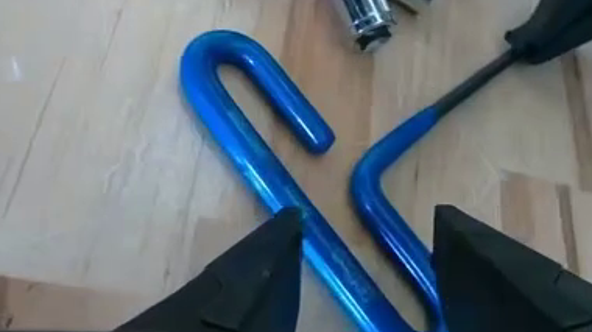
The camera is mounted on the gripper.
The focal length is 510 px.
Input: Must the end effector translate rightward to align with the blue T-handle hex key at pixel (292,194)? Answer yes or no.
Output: No
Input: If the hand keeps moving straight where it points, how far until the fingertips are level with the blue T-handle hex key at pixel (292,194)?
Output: 17 millimeters
